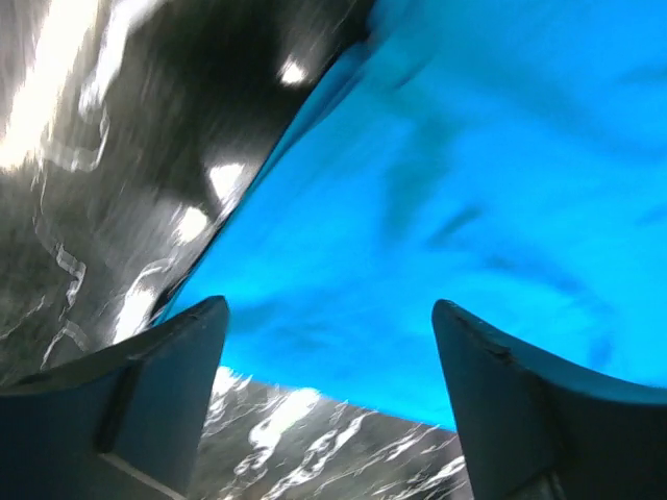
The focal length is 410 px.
The spot at pixel column 359, row 211 to the spot at pixel column 578, row 84, how far (inches)?
4.0

Tell me how far it is between the spot at pixel column 465, row 390 and the spot at pixel column 486, row 433. (in inches)
0.6

Next: the spot at pixel column 444, row 240 or the spot at pixel column 38, row 246, which is closer to the camera?
spot at pixel column 38, row 246

For the log: distance between the spot at pixel column 371, row 69 and the spot at pixel column 444, row 240 (inches)?
3.6

Please tell me the depth of the spot at pixel column 578, row 84 as seen from the camera. (in inches)
6.3

Estimate the extra distance from the camera to the spot at pixel column 359, row 211 compared with the spot at pixel column 371, row 69. (in inches)
1.4

How far off is the spot at pixel column 465, row 390 from whoever took this picture (inches)?
4.5

If I'm looking through this camera, how far away is the spot at pixel column 486, row 433 (inches)?
3.9

